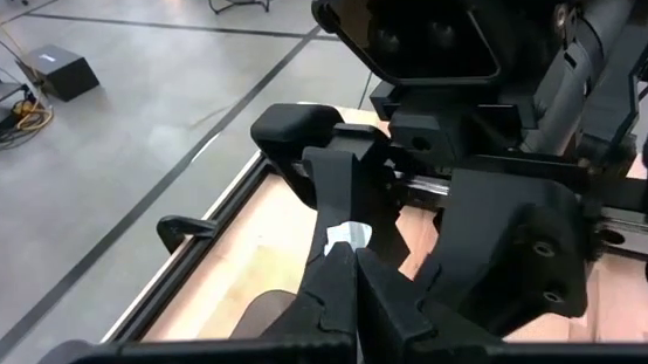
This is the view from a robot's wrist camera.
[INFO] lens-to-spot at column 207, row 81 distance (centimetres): 276.7
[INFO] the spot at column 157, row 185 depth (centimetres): 199.3
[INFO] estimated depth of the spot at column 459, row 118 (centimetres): 12.1
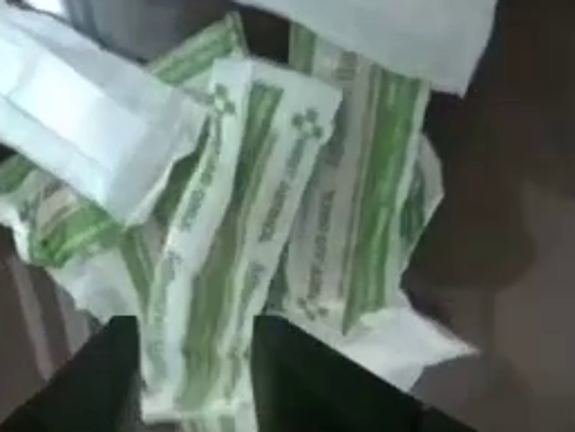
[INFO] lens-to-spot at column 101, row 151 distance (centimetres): 11.0
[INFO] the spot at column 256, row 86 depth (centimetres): 11.2
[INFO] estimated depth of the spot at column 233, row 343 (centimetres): 12.3
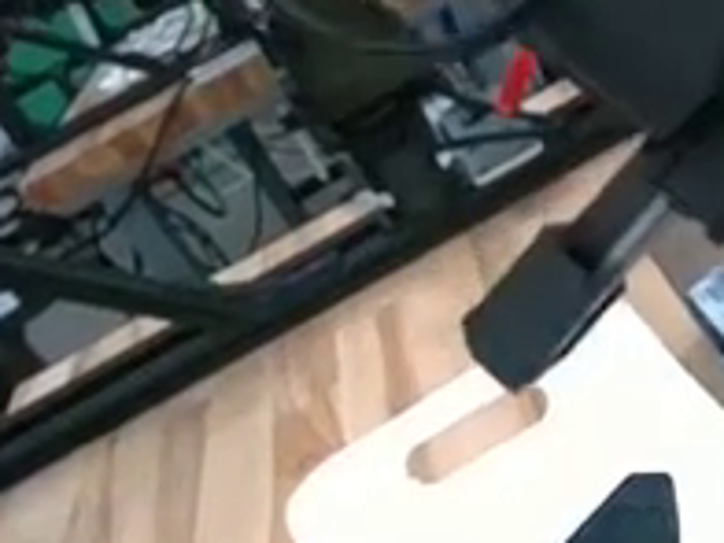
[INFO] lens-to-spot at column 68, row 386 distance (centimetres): 89.2
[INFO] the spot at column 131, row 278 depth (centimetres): 81.6
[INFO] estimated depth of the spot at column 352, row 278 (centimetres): 80.2
